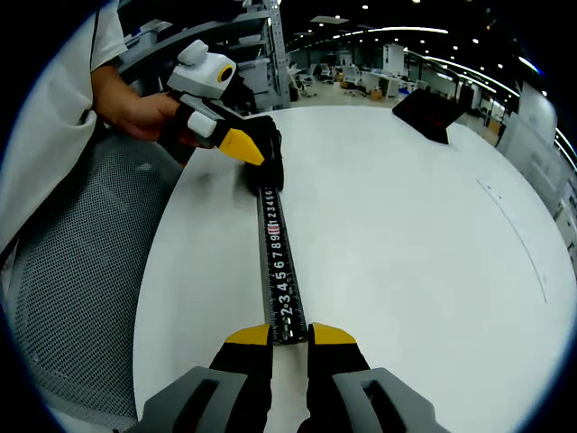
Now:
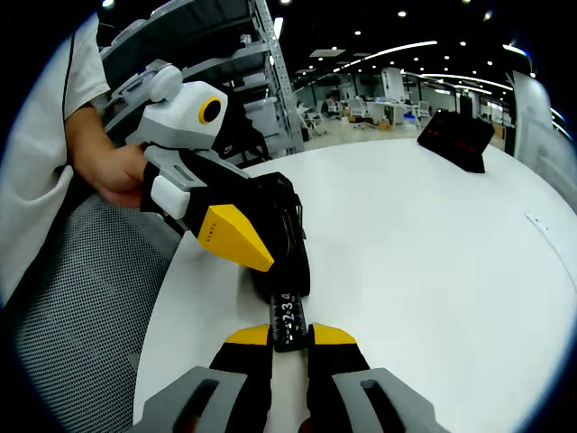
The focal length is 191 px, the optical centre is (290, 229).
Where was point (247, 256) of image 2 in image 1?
[249, 155]
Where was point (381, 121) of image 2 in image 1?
[374, 91]
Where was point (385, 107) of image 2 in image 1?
[380, 79]
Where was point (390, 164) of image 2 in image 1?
[361, 124]
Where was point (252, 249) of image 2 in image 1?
[253, 151]
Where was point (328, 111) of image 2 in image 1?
[321, 74]
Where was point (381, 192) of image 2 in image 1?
[346, 142]
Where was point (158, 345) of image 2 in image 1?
[166, 239]
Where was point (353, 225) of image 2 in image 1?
[319, 160]
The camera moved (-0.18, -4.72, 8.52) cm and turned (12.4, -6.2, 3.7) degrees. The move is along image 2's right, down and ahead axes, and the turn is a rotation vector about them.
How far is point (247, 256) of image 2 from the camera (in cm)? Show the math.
Same point in image 1: (249, 155)
Lens distortion: small
Corrected for the turn = (249, 155) rotated by (-12.4, 6.2, -3.7) degrees = (269, 202)
Disparity in y = 202 − 256 = -54 px
Pixels from centre = 202 − 229 = -27 px
Depth = (focal length × move down − pixels from centre × move ahead) / disparity = (191 × (-4.72) − (-27) × 8.52) / (-54) = (-901.52 − (-230.04)) / (-54) = -671.48 / (-54) = 12.4 cm
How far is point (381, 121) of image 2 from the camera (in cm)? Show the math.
Same point in image 1: (374, 91)
Lens distortion: too large to triangulate
Depth ≈ 337.2 cm
